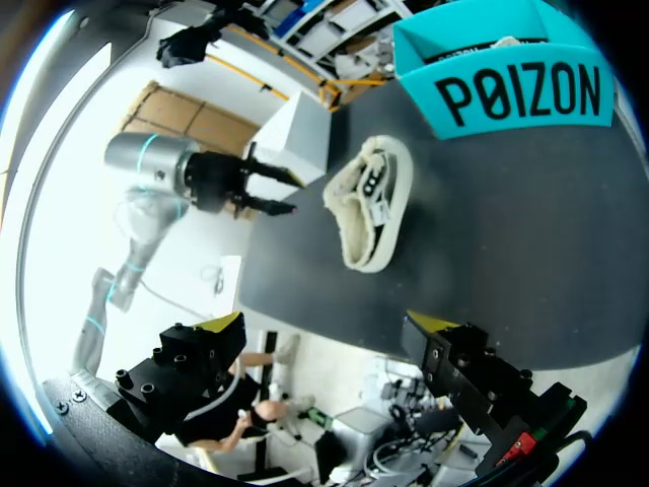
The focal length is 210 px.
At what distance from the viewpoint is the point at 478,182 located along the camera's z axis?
0.259 m

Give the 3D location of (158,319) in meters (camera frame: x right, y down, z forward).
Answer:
(-1.176, 0.563, 1.117)

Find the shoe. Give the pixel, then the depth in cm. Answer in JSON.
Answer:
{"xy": [371, 202], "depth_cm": 31.5}

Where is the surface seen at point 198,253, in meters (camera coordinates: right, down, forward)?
(-0.927, 0.098, 1.392)

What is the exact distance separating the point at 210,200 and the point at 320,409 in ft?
5.045

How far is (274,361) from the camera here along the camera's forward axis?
1.430m

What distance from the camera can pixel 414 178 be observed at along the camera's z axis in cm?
35.4

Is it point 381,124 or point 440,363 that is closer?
point 440,363

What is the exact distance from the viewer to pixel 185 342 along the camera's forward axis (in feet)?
0.201

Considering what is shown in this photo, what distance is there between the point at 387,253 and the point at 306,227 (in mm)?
271

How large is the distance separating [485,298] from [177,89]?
216.0cm

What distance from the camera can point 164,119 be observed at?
109.5 centimetres

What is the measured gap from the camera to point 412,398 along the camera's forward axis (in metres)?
0.689

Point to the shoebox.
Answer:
(516,87)

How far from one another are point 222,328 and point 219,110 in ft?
6.246

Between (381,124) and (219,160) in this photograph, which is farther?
(381,124)

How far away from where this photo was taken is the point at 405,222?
0.345 meters

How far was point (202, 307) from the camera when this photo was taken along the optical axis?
1362mm

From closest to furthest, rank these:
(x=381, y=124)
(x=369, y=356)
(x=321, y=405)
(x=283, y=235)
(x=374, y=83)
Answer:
1. (x=381, y=124)
2. (x=283, y=235)
3. (x=369, y=356)
4. (x=321, y=405)
5. (x=374, y=83)
